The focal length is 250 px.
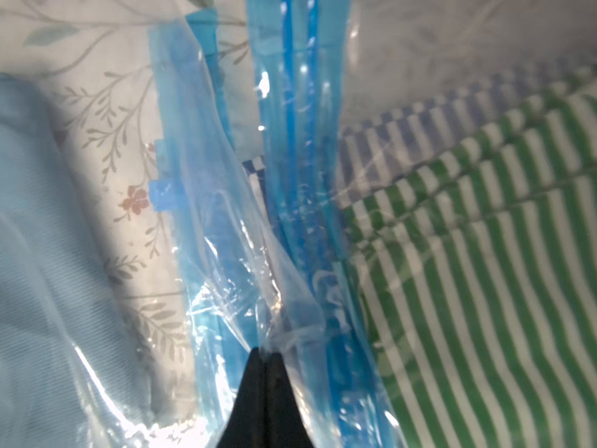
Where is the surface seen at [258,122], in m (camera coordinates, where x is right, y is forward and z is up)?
(-0.020, 0.118, 0.045)

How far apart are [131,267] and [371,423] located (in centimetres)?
12.3

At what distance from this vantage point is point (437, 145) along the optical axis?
4.93 inches

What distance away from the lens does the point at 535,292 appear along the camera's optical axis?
0.106 metres

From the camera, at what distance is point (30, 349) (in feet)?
0.353

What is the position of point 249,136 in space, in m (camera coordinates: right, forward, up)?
(-0.024, 0.119, 0.039)

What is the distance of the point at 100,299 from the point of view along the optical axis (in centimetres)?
11.3

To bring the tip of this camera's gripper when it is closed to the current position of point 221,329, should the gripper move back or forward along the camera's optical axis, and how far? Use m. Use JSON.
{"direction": "forward", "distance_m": 0.021}

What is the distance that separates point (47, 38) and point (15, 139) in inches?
1.92

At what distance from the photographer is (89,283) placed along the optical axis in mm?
112

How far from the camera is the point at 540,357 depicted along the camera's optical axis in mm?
107

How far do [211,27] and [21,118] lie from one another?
10.1 cm

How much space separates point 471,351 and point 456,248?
0.037 meters

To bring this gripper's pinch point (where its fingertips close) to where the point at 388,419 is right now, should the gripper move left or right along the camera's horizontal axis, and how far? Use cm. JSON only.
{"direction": "right", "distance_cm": 4.5}

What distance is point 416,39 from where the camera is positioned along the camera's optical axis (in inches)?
4.96

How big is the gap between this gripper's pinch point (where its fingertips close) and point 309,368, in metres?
0.020

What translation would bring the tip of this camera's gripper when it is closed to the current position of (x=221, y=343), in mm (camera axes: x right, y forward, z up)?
(-26, 21, -3)

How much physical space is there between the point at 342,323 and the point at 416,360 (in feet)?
0.099

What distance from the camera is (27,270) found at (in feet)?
0.357

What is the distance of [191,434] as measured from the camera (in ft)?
0.397

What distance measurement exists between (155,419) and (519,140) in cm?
19.8

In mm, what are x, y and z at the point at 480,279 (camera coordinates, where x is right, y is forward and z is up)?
(69, 105, -20)
